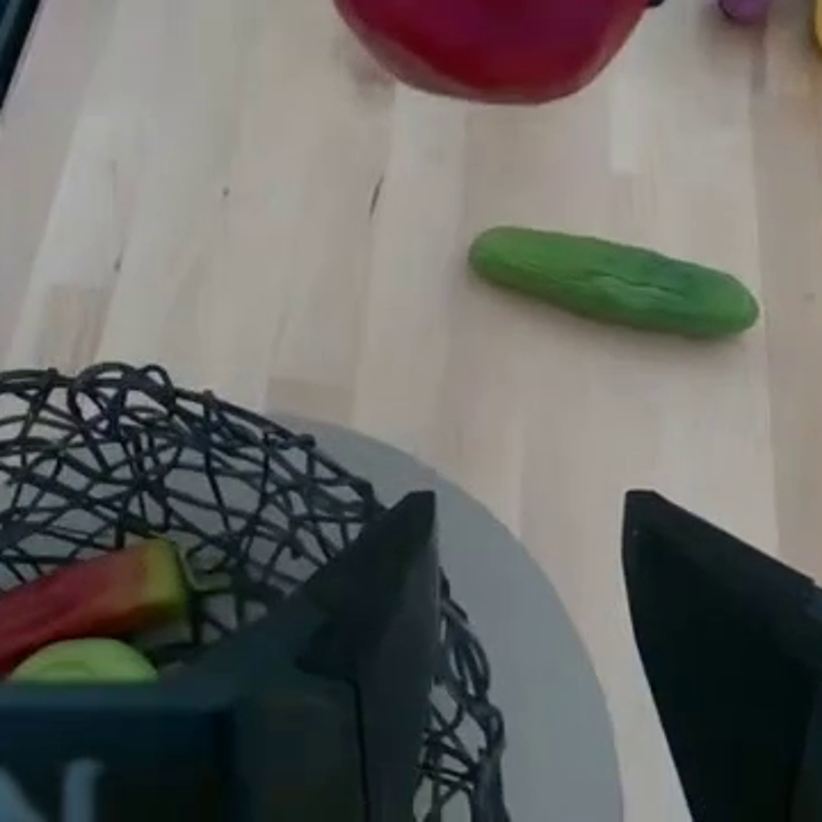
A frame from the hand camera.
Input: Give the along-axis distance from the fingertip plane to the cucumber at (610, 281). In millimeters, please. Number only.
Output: 307
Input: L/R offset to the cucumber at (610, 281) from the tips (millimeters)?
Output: right: 79
